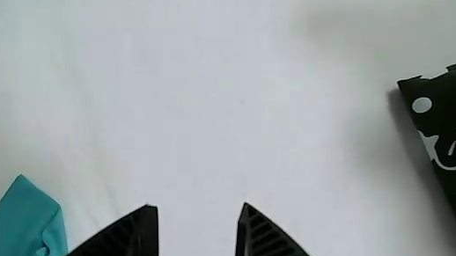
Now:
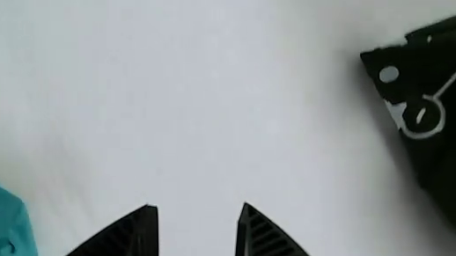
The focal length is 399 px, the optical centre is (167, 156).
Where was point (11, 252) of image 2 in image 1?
[46, 254]
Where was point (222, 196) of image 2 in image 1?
hidden
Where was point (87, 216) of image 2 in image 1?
hidden
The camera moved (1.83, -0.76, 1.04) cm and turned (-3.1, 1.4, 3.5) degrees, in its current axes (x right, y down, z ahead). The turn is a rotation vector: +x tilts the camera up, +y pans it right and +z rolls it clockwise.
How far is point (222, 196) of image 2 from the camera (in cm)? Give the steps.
Same point in image 1: hidden, so can't triangulate
Depth by eye ~ 27.5 cm
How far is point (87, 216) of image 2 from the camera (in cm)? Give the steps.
Same point in image 1: hidden, so can't triangulate
Depth by eye ~ 28.9 cm
